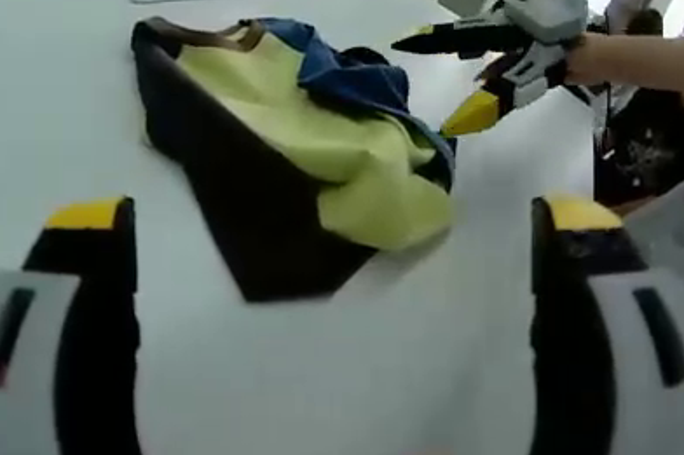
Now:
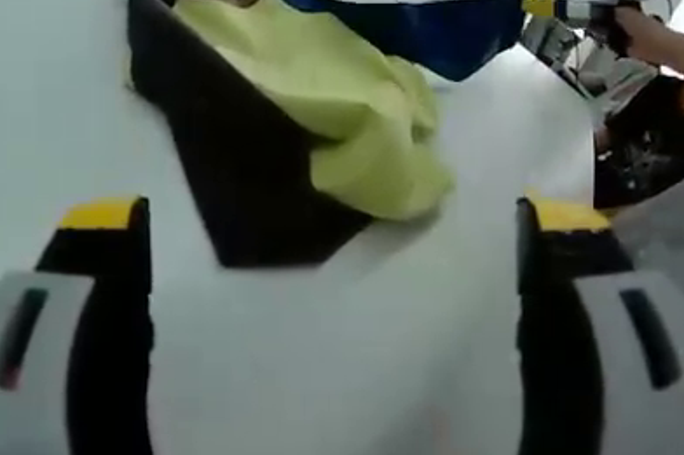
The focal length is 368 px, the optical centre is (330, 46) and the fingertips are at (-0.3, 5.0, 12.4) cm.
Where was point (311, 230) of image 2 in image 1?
[321, 265]
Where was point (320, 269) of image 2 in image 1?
[331, 299]
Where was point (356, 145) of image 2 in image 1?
[358, 187]
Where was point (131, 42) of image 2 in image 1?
[143, 99]
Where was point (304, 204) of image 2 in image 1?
[314, 243]
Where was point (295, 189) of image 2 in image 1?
[305, 229]
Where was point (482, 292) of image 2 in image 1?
[488, 313]
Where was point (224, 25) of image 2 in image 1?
[228, 73]
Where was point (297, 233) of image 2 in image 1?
[309, 268]
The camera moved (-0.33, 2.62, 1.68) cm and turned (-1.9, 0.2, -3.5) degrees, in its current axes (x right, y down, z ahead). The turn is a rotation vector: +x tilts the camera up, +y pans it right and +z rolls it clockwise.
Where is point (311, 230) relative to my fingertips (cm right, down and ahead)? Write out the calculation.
Same point in image 1: (321, 265)
Lens distortion: too large to triangulate
Depth by eye ≈ 18.7 cm
Right of the camera ≈ -1.0 cm
Down from the camera ≈ 10.3 cm
Offset = (right, down, depth) - fingertips = (-1.0, 10.3, 18.7) - (-0.3, 5.0, 12.4) = (-0.7, 5.3, 6.3) cm
Between the fingers? no
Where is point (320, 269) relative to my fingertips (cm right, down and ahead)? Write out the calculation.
Same point in image 1: (331, 299)
Lens distortion: too large to triangulate
Depth by eye ≈ 17.6 cm
Right of the camera ≈ -0.6 cm
Down from the camera ≈ 12.3 cm
Offset = (right, down, depth) - fingertips = (-0.6, 12.3, 17.6) - (-0.3, 5.0, 12.4) = (-0.3, 7.3, 5.2) cm
Between the fingers? no
